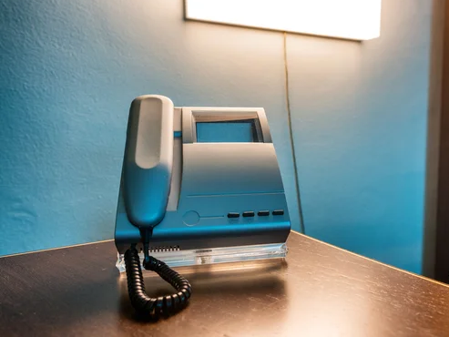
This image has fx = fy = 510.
the clear plastic stand camera range: 23.9 inches
closer one (the telephone display screen, the thin cable on wall at column 290, row 130): the telephone display screen
measured depth of the spot at column 148, row 29: 33.3 inches
the spot at column 110, row 28 camera range: 32.1 inches
the spot at column 22, row 97 camera depth: 29.7 inches
depth of the spot at column 344, row 94: 41.8 inches
distance the clear plastic stand at column 212, row 254 to the thin cable on wall at column 290, row 130: 17.3 inches
